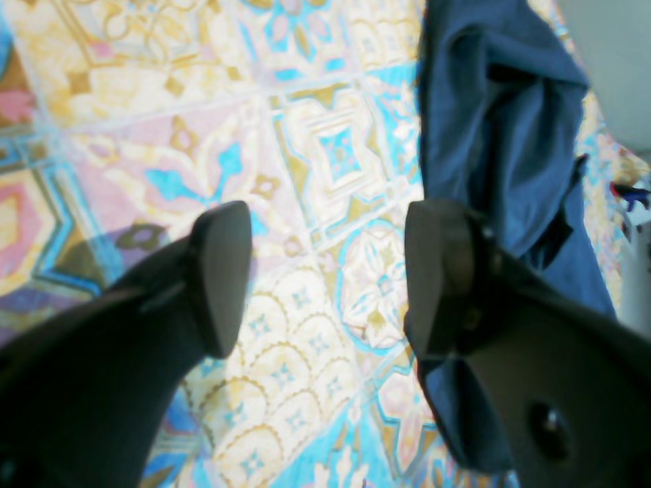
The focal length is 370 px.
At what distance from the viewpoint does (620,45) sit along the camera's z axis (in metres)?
0.564

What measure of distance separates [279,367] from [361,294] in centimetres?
6.7

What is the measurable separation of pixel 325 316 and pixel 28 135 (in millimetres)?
147

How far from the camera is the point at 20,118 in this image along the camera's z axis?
12.5cm

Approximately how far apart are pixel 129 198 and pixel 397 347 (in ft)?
0.584

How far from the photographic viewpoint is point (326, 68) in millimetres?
218

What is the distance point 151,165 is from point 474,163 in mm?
271

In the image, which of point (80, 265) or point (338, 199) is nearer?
point (80, 265)

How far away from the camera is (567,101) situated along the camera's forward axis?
13.84 inches

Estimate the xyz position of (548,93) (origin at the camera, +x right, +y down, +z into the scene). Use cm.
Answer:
(21.8, -14.7, 35.0)

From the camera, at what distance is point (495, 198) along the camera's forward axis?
323 millimetres

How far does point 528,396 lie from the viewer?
7.2cm

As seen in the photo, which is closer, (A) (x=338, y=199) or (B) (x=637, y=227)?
(A) (x=338, y=199)

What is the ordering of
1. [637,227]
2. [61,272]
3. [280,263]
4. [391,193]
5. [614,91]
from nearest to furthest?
[61,272] → [280,263] → [391,193] → [614,91] → [637,227]

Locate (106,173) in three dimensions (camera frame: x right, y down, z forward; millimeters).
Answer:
(-81, -26, 140)

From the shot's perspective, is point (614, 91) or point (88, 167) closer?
point (88, 167)

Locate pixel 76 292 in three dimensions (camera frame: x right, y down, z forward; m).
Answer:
(-0.087, 0.017, 0.131)

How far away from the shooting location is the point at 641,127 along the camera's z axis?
0.709 metres

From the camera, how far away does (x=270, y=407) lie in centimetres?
17.7

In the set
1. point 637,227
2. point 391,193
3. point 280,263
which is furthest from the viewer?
point 637,227

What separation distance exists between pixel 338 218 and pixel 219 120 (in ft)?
0.271

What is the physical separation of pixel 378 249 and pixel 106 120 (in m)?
0.159

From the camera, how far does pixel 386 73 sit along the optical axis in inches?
10.10
